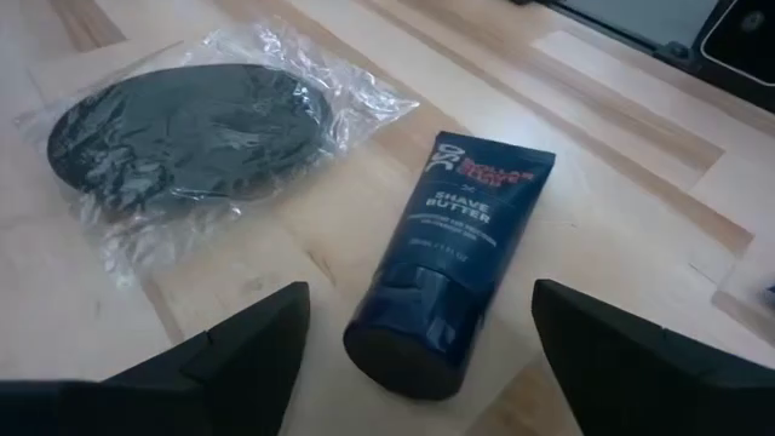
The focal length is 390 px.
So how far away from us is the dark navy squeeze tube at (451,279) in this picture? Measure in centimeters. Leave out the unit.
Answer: 9.6
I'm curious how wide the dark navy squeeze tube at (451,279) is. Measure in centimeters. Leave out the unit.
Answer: 3.2
